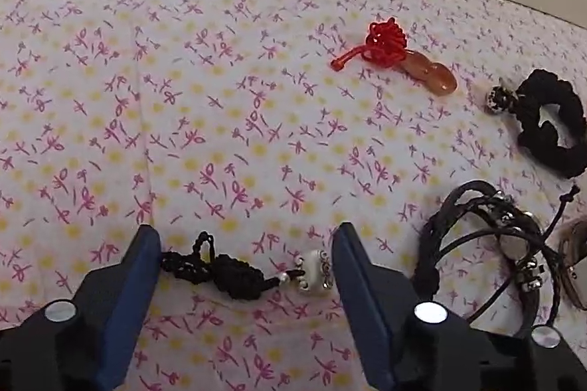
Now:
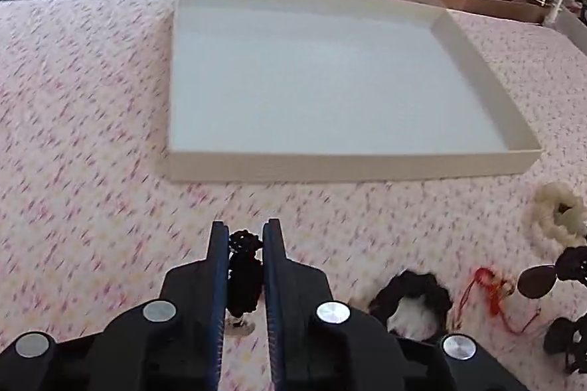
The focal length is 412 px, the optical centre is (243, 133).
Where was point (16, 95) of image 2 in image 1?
out of view
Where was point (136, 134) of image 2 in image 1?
out of view
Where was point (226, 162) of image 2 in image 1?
out of view
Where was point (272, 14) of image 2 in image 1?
out of view
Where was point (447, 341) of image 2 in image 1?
on the gripper
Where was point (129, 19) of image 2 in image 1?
out of view
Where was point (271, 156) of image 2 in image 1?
out of view
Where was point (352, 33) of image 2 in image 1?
out of view
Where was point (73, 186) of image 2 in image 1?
out of view
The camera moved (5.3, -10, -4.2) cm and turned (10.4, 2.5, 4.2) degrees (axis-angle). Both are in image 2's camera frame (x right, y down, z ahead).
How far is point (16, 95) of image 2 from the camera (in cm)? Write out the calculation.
In image 1: out of view, so can't triangulate
Depth by eye ≈ 31.8 cm
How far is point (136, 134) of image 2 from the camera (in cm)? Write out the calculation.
In image 1: out of view, so can't triangulate
Depth by eye ≈ 30.7 cm
